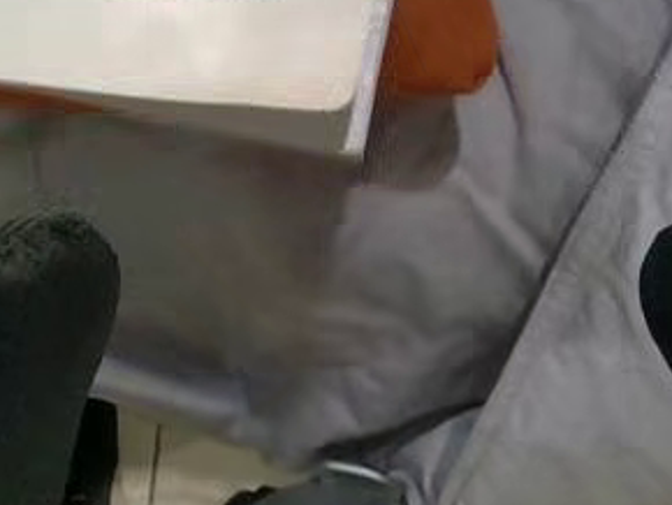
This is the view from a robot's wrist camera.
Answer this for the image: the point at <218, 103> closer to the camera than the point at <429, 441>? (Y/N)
Y

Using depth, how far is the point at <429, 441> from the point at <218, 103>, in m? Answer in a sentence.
The 3D distance between the point at <429, 441> and the point at <218, 103> comes to 0.243 m.

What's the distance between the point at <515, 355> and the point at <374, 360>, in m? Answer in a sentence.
In the real scene, the point at <515, 355> and the point at <374, 360> are separated by 0.083 m, point to point.

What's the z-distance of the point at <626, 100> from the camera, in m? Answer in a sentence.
The camera is separated from the point at <626, 100> by 0.290 m.

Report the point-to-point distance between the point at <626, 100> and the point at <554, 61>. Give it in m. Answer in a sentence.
As the crow flies, the point at <626, 100> to the point at <554, 61> is 0.025 m.

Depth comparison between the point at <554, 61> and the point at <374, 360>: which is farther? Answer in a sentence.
Given the point at <554, 61> and the point at <374, 360>, the farther one from the lens is the point at <374, 360>.

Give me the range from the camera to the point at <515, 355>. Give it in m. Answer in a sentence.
The point at <515, 355> appears at a camera distance of 0.301 m.

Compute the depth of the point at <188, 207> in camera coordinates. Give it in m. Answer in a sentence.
The distance between the lens and the point at <188, 207> is 0.332 m.

